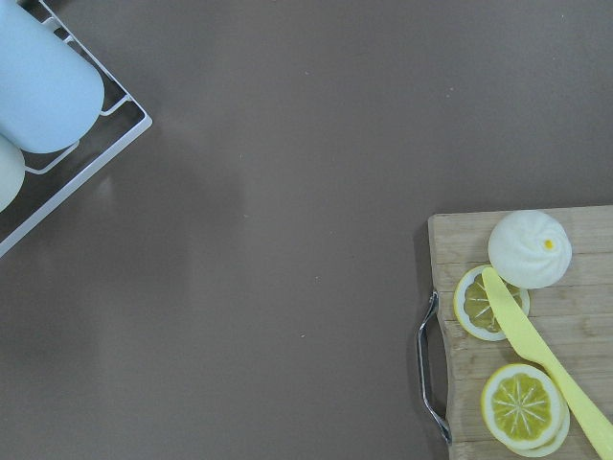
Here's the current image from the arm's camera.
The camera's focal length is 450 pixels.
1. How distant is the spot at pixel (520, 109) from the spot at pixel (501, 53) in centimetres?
5.5cm
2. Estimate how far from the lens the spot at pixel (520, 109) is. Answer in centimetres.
39.0cm
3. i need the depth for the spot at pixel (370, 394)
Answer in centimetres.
35.5cm
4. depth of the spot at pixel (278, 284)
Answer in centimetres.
36.8cm
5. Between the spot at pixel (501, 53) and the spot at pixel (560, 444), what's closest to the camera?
the spot at pixel (560, 444)
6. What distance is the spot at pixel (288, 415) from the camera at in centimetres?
35.2cm
